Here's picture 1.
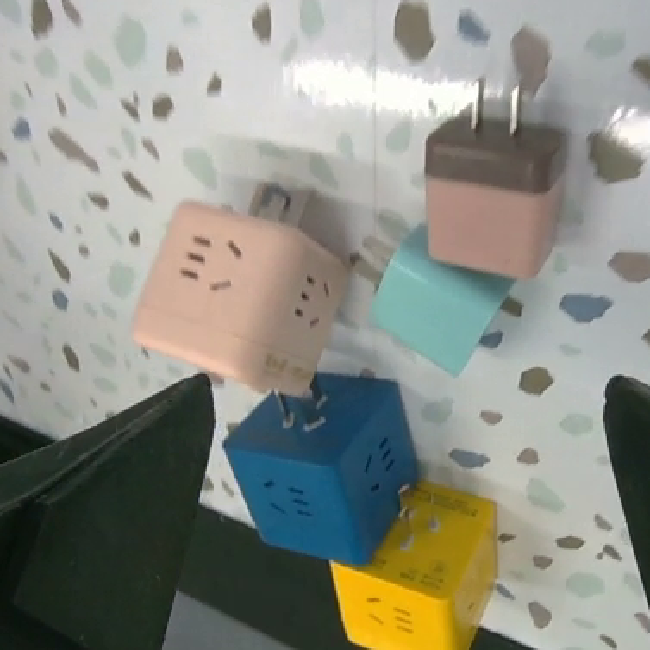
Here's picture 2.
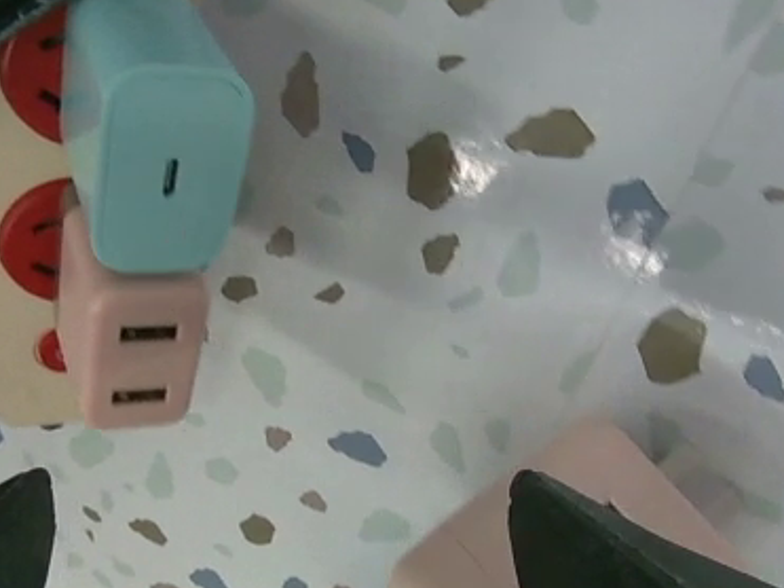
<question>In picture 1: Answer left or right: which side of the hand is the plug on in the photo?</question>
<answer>right</answer>
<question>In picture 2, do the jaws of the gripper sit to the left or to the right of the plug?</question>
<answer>right</answer>
